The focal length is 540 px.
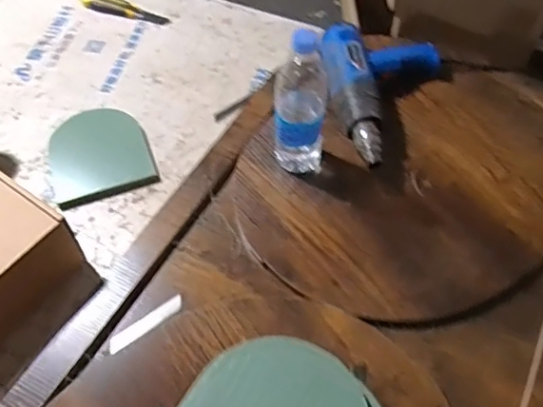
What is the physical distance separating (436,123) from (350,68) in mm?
162

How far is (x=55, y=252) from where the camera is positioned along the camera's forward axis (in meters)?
0.668

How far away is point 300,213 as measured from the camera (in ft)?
2.452

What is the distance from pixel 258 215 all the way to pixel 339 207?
0.115 m

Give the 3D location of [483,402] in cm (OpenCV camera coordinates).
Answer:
(23.9, 22.5, 60.6)

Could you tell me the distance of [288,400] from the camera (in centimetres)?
40.9

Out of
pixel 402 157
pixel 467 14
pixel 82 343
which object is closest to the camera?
pixel 82 343

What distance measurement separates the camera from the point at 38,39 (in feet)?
3.377

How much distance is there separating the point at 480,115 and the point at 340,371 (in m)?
0.577

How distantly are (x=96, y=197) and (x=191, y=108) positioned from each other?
8.94 inches

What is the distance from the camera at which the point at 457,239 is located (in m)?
0.708

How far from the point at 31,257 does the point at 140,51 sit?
0.506 metres

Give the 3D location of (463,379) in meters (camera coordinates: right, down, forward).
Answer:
(0.223, 0.205, 0.624)

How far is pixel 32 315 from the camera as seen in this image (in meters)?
0.691

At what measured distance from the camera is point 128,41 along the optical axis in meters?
1.018

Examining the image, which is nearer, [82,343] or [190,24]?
[82,343]

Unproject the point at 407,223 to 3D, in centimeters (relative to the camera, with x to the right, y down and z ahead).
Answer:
(18.4, 2.8, 72.6)

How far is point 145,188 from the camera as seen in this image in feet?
2.663

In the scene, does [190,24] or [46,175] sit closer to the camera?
[46,175]

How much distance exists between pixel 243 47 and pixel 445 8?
1.309 ft

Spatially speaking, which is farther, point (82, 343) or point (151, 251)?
point (151, 251)

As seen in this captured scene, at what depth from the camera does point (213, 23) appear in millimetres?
1046

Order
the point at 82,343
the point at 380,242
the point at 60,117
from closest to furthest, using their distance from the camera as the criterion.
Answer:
the point at 82,343
the point at 380,242
the point at 60,117
